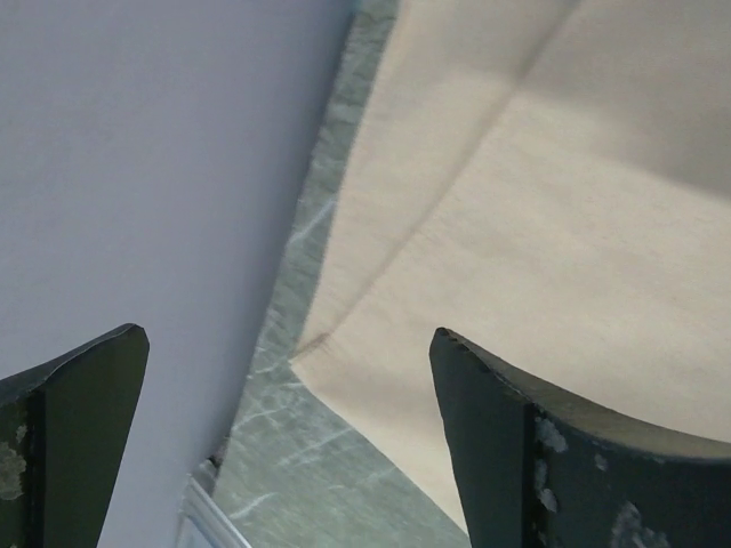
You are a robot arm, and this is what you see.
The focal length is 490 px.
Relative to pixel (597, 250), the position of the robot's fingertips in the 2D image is lower.
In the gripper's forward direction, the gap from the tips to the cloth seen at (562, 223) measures 8cm.
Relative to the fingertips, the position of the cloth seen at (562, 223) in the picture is higher.
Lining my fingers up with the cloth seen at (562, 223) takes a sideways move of 12cm right.
